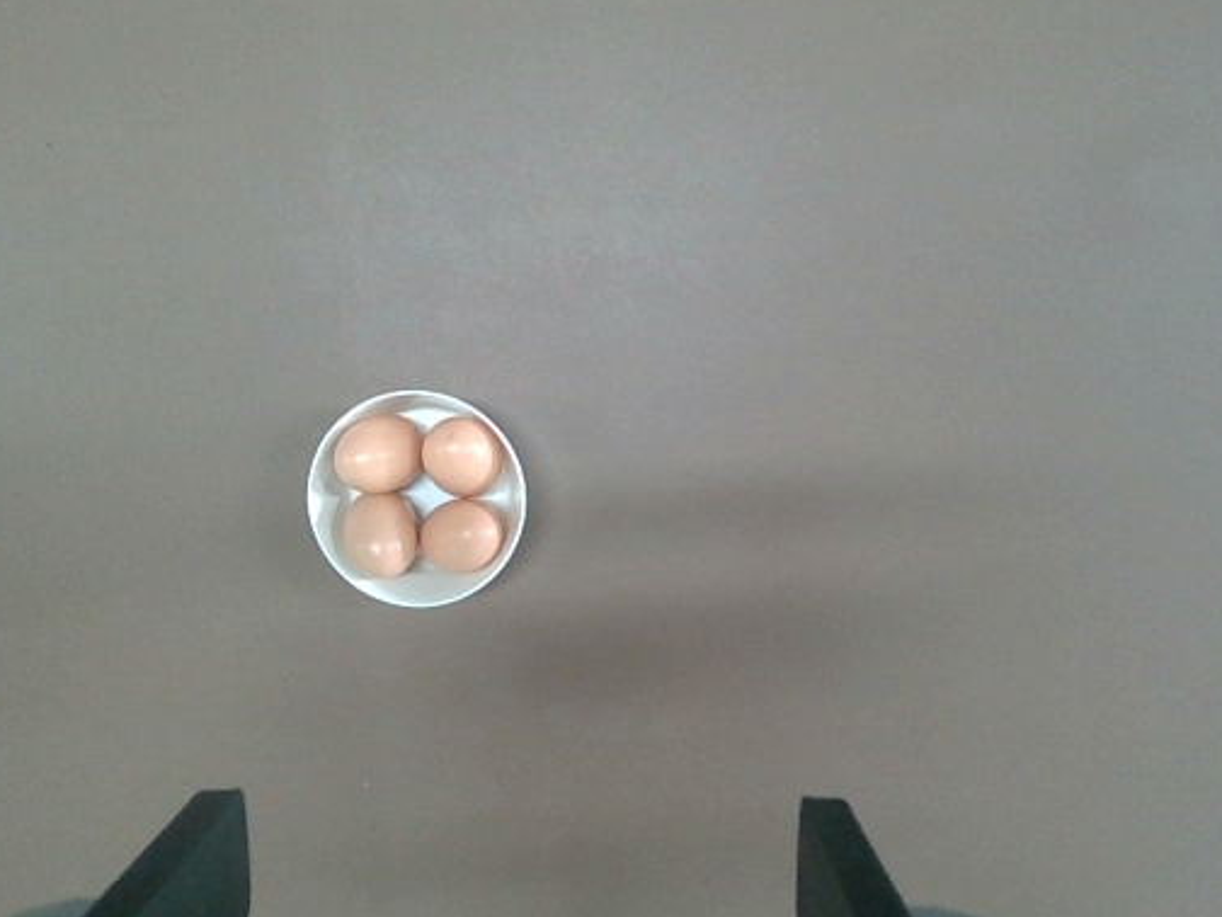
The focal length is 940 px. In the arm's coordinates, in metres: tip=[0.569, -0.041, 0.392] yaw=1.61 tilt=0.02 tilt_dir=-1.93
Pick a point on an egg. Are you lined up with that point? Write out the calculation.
Egg: pixel (377, 459)
Going straight down, the gripper lands at: (581, 504)
Gap right in the image ≈ -0.109 m
Gap up in the image ≈ 0.033 m
Image right, in the arm's axes = (cos(yaw), sin(yaw)) = (cos(1.61), sin(1.61)) = (-0.039, 0.999)
Image up, in the arm's axes = (-sin(yaw), cos(yaw)) = (-0.999, -0.039)
Move = gap right * image right + gap up * image up = -0.109 * (-0.039, 0.999) + 0.033 * (-0.999, -0.039) = (-0.029, -0.110) m
Goal = tip + move = (0.569, -0.041) + (-0.029, -0.110) = (0.540, -0.151) m
Length of the move = sqrt((-0.029)^2 + (-0.110)^2) = 0.114 m
Lined up (within 0.02 m)? 0.114 >= 0.02, so no
